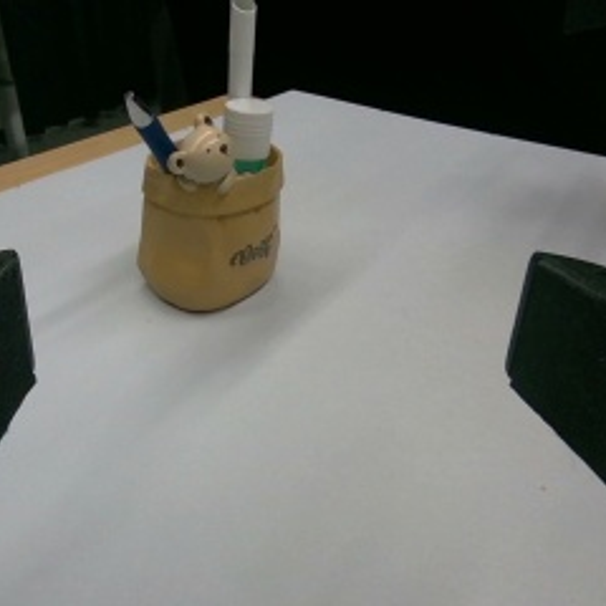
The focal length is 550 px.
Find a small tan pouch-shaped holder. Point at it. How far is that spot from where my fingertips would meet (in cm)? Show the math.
Where the fingertips would meet: pixel (278, 313), depth ~ 11.2 cm
Small tan pouch-shaped holder: pixel (208, 231), depth ~ 28.6 cm
Ahead = object depth - fingertip depth = 28.6 - 11.2 = 17.4 cm
Right of the fingertips ~ -2.1 cm
Down from the fingertips ~ -4.0 cm
Distance = sqrt(ahead**2 + right**2 + down**2) = sqrt(17.4**2 + (-2.1)**2 + (-4.0)**2) = 18.0 cm
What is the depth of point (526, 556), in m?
0.197
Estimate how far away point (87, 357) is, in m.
0.283
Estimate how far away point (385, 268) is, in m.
0.357
